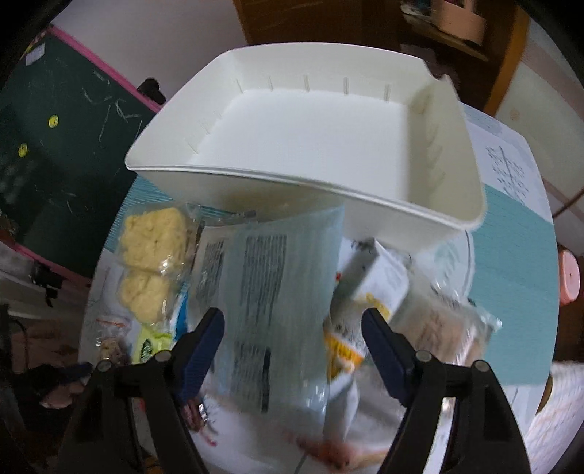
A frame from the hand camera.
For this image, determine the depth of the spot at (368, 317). 98 mm
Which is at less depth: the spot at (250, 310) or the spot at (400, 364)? the spot at (400, 364)
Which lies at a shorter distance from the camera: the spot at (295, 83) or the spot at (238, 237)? the spot at (238, 237)
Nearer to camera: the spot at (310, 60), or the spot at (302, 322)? the spot at (302, 322)
